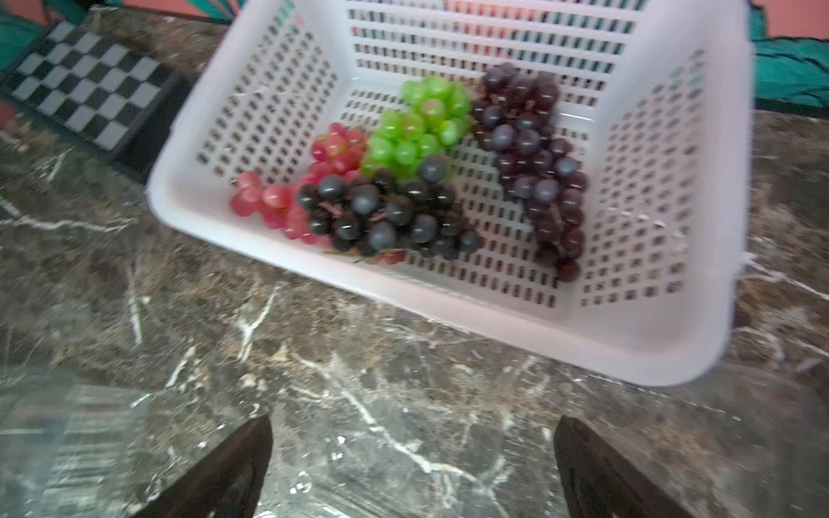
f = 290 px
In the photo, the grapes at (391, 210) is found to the left of the gripper.
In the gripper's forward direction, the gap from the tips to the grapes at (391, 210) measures 11.8 cm.
